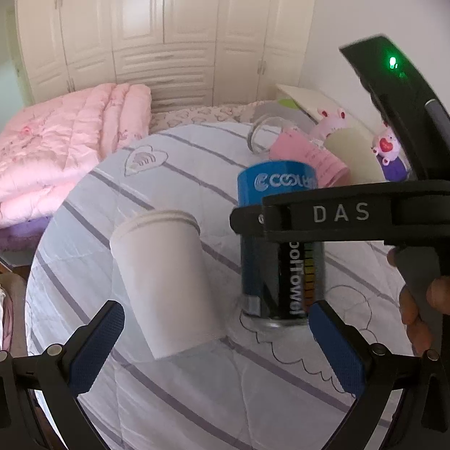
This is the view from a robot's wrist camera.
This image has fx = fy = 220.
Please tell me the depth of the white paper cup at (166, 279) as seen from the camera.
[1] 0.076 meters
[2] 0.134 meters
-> 2
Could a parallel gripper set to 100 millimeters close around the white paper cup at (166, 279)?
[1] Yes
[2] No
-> 1
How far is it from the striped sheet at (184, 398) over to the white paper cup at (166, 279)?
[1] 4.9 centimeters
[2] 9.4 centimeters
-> 2
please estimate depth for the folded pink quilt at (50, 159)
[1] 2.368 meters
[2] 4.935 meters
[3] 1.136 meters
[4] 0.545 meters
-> 4
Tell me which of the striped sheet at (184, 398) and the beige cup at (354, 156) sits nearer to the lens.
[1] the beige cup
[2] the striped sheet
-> 2
